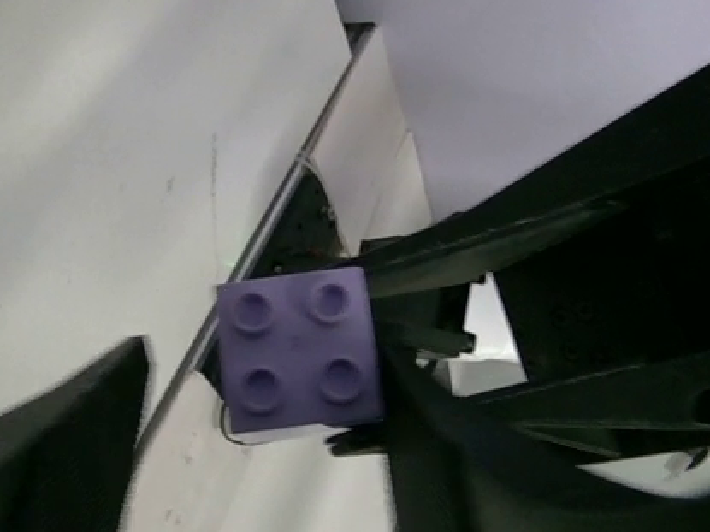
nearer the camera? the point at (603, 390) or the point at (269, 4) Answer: the point at (603, 390)
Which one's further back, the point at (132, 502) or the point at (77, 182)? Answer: the point at (132, 502)
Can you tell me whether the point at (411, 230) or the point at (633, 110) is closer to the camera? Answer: the point at (633, 110)
